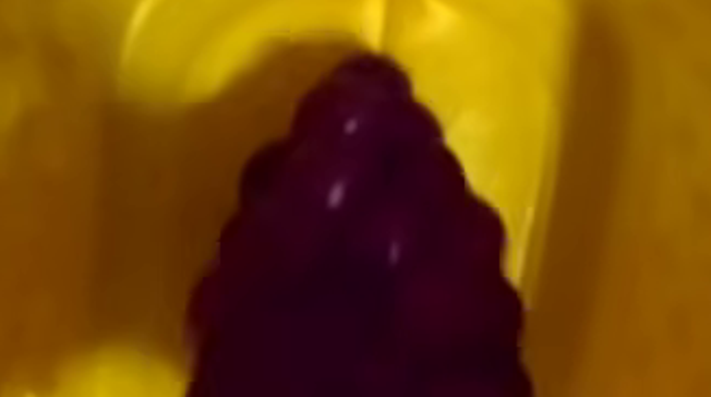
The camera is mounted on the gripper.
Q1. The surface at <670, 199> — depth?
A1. I'd say 0.185 m.

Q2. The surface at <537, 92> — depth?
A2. I'd say 0.204 m.

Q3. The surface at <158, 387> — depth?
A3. I'd say 0.208 m.

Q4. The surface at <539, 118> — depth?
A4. I'd say 0.205 m.

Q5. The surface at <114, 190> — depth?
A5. I'd say 0.195 m.

